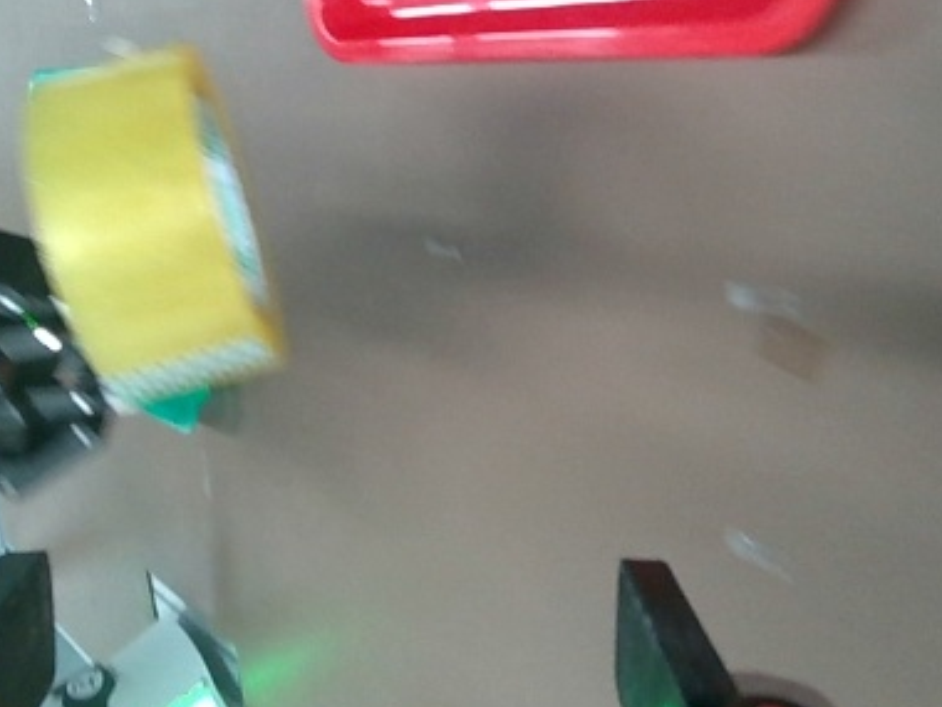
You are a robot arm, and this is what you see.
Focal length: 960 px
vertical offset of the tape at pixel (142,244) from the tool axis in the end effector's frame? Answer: up by 4.2 cm
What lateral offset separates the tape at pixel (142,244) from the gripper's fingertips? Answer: left by 6.6 cm
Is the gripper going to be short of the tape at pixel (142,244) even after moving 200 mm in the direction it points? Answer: nope
